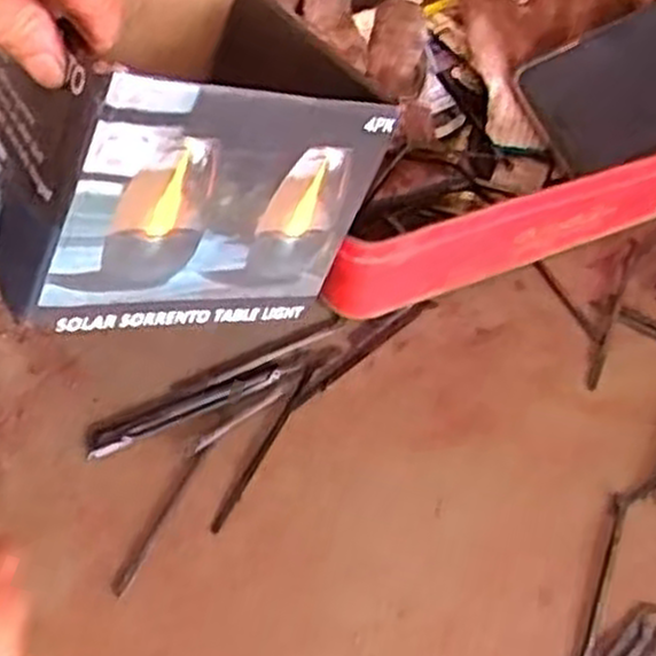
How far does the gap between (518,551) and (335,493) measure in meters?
0.077

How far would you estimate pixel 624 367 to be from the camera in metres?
0.427

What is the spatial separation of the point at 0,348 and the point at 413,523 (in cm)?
19.3

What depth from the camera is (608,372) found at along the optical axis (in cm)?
42.7

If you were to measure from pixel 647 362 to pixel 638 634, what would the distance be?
0.121m

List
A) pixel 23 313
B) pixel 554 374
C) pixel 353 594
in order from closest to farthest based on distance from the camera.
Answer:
1. pixel 23 313
2. pixel 353 594
3. pixel 554 374

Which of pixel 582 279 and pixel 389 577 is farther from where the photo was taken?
pixel 582 279

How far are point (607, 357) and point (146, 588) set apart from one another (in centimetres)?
22.6

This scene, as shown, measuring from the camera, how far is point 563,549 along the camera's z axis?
1.266 feet

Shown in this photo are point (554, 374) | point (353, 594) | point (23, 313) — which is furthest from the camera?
point (554, 374)

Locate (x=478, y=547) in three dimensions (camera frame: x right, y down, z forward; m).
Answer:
(0.060, 0.087, 0.382)

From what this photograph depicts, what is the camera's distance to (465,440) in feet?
1.321

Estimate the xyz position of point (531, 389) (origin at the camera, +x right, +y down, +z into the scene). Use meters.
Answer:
(0.091, 0.027, 0.419)

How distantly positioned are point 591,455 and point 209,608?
172 mm

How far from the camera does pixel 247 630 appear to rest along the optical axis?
0.352 meters

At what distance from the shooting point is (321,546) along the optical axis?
37.3 centimetres

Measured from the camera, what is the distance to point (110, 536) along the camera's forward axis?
360mm

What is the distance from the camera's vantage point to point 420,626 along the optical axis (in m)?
0.365

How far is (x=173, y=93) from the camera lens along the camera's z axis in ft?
2.233

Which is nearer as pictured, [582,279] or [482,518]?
[482,518]

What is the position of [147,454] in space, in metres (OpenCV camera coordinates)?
(-0.074, 0.051, 0.382)

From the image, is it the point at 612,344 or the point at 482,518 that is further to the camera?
the point at 612,344

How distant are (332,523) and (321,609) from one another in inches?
1.32
